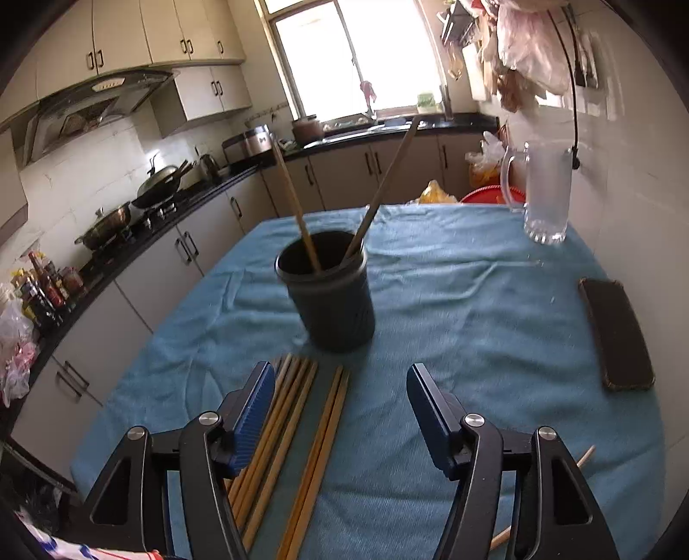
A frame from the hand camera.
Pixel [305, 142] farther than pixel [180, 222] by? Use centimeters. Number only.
62
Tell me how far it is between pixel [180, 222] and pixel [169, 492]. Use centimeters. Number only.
116
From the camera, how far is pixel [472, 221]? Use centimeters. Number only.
41
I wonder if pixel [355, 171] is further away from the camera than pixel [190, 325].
yes
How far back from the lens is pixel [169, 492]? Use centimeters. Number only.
17
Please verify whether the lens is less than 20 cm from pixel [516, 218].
no
